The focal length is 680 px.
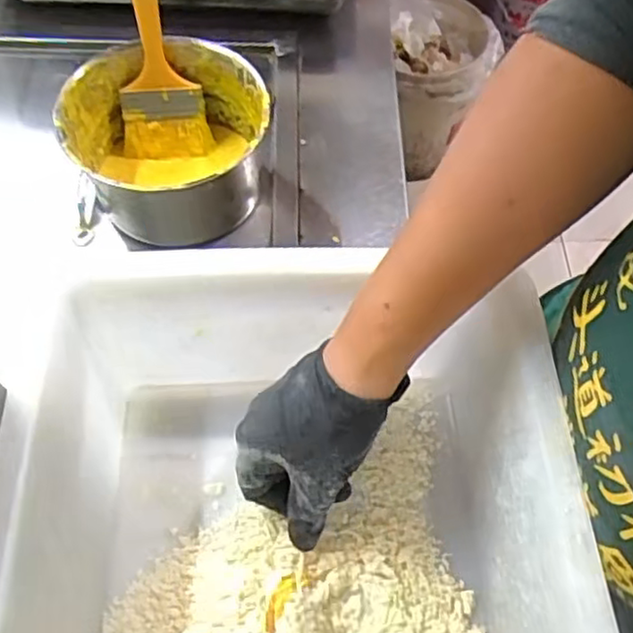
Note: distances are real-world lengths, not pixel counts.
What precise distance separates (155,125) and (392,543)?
1.515ft

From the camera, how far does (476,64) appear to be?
169.0 cm

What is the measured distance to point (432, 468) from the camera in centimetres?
51.5

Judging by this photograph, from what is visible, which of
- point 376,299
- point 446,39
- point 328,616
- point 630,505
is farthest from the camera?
point 446,39

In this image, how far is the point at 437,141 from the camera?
190.7cm

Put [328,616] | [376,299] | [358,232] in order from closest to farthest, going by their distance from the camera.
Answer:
[376,299] → [328,616] → [358,232]

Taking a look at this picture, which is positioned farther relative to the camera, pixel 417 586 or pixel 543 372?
pixel 417 586

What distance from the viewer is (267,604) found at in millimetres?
453

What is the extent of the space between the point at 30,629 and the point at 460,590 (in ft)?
0.90

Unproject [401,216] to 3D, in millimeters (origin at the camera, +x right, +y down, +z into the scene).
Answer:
(85, -99, 672)

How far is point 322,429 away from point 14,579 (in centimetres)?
18.8

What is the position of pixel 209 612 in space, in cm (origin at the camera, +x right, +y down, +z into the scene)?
(-7.2, 20.0, 45.3)

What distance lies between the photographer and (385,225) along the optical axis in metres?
0.66

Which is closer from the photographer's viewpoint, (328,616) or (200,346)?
(328,616)

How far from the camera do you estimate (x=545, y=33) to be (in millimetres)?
348

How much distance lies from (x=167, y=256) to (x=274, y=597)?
23.6 centimetres

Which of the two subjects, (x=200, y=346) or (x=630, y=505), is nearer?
(x=630, y=505)

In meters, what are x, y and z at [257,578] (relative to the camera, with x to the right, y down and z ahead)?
(-0.040, 0.180, 0.462)

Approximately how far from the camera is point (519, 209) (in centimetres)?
36.7

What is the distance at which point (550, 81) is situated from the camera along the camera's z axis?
343 millimetres

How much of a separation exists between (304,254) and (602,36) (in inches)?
8.42

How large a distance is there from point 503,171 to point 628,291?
9.3 cm

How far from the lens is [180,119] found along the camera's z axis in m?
0.69
